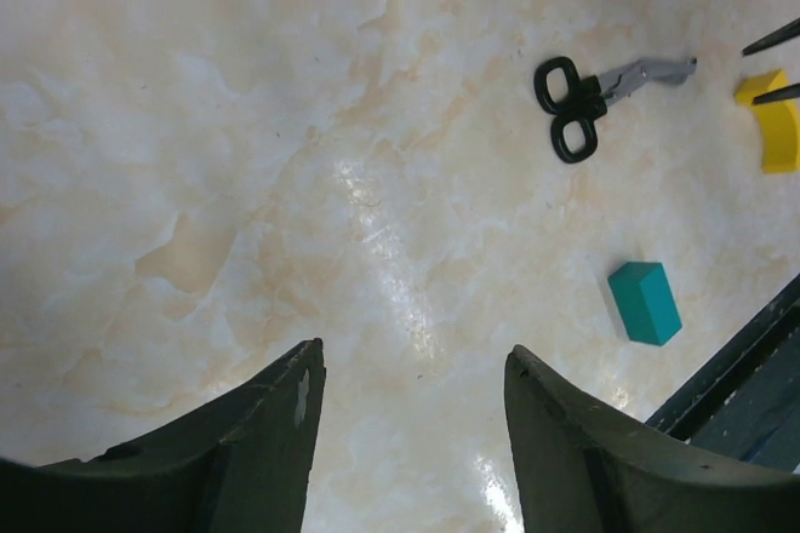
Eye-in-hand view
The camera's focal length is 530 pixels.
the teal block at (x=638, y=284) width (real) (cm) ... 3.3
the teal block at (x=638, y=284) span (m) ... 0.057
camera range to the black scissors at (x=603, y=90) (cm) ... 32.9
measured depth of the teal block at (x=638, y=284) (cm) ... 32.6
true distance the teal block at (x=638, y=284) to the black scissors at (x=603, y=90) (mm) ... 124
